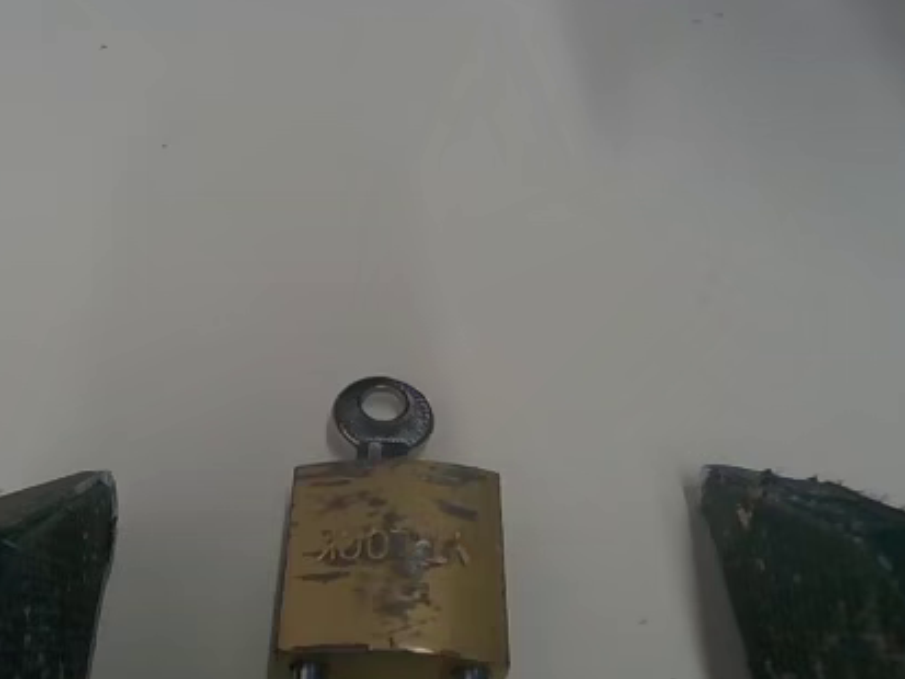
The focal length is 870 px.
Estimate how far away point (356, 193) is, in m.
0.14
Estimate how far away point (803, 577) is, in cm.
7.9
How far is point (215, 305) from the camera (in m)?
0.13
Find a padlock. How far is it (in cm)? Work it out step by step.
Location: (393, 596)
Edge pixels: (279, 619), (505, 619)
Size in the image = 505 - 279 = 226 px
Physical size ~ 2.4 cm
Distance from the camera = focal length * physical size / size in the image = 870 * 2.4 / 226 = 9.2 cm
